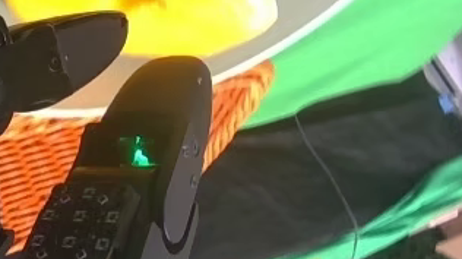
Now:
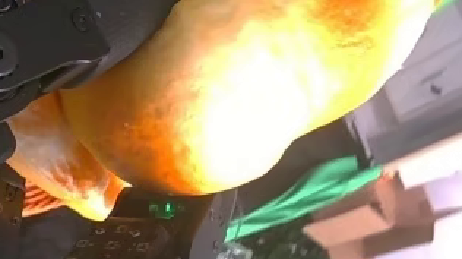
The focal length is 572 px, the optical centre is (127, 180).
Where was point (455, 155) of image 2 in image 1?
out of view
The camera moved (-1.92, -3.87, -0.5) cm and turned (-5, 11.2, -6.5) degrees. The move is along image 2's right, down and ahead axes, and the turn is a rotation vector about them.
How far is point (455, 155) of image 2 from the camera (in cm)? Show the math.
Same point in image 1: out of view, so can't triangulate
Estimated depth ≈ 203.7 cm
